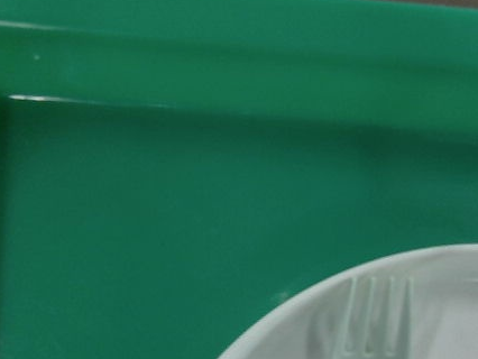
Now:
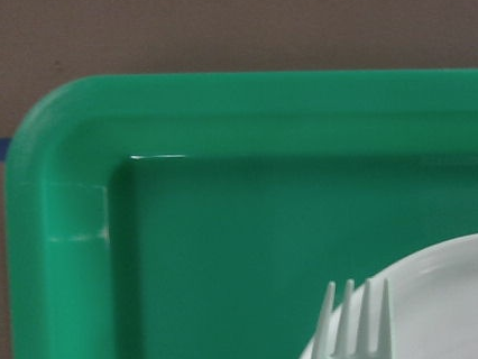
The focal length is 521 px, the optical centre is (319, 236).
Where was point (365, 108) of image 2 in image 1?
[322, 48]
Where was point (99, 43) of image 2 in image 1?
out of view
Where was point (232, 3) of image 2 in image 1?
out of view
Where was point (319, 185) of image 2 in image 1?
[260, 157]
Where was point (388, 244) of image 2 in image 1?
[346, 245]
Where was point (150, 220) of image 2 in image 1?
[27, 183]
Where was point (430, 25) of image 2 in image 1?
out of view
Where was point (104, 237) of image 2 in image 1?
out of view
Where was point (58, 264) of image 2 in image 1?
out of view
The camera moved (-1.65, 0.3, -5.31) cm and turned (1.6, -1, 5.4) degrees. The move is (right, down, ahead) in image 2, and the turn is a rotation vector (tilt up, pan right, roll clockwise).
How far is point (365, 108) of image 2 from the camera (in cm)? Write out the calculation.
In image 1: (322, 48)
Lens distortion: small
Without the rotation = (322, 48) rotated by (-1.6, 1, -5.4) degrees = (314, 64)
Shift in x = 314 − 365 = -51 px
Pixels from centre = 314 − 319 = -5 px
Depth = (focal length × move right − pixels from centre × move ahead) / shift = (521 × (-1.65) − (-5) × (-5.31)) / (-51) = (-859.65 − 26.55) / (-51) = -886.2 / (-51) = 17.4 cm
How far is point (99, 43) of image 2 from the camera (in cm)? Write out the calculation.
In image 1: out of view, so can't triangulate
Depth ≈ 20.9 cm
